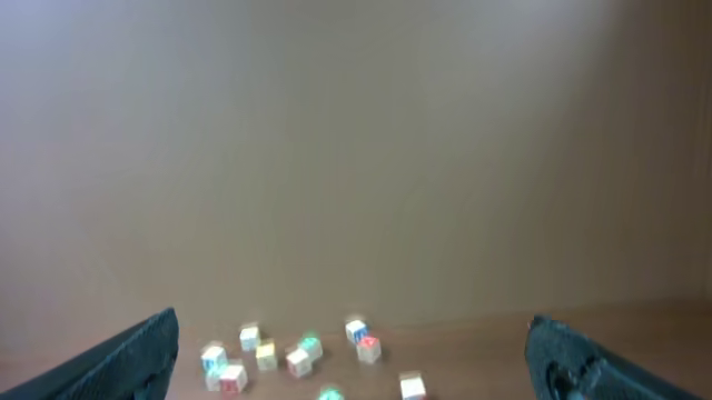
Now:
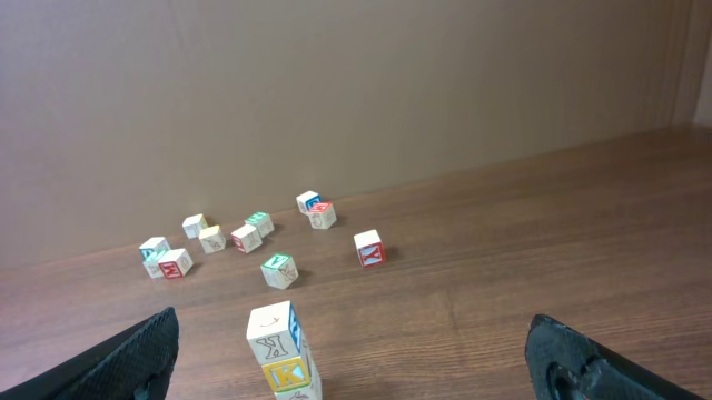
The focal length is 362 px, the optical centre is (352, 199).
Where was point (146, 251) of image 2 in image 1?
[207, 362]
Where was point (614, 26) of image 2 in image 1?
[642, 204]
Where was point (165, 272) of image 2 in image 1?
[223, 388]
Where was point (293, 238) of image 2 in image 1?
[341, 369]
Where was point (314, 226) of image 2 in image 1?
[361, 358]
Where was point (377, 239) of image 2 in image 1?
[422, 390]
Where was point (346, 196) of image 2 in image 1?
[392, 327]
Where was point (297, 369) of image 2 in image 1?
out of view
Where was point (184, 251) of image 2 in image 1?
[242, 369]
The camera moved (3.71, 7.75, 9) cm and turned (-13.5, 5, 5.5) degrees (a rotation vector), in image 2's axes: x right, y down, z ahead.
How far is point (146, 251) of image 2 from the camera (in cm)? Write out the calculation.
In image 1: (207, 362)
Lens distortion: small
With the camera's turn undone = (207, 362) rotated by (13.5, -5, -5.5) degrees = (194, 285)
Disparity in x = 194 - 146 = 48 px
Pixels from centre = 194 - 352 = -158 px
Depth = (focal length * move right - pixels from centre * move ahead) / disparity = (362 * 3.71 - (-158) * 9) / 48 = (1343.02 - (-1422)) / 48 = 2765.02 / 48 = 57.6 cm
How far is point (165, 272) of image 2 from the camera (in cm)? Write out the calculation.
In image 1: (223, 388)
Lens distortion: small
With the camera's turn undone = (223, 388) rotated by (13.5, -5, -5.5) degrees = (214, 306)
Disparity in x = 214 - 165 = 49 px
Pixels from centre = 214 - 352 = -138 px
Depth = (focal length * move right - pixels from centre * move ahead) / disparity = (362 * 3.71 - (-138) * 9) / 49 = (1343.02 - (-1242)) / 49 = 2585.02 / 49 = 52.8 cm
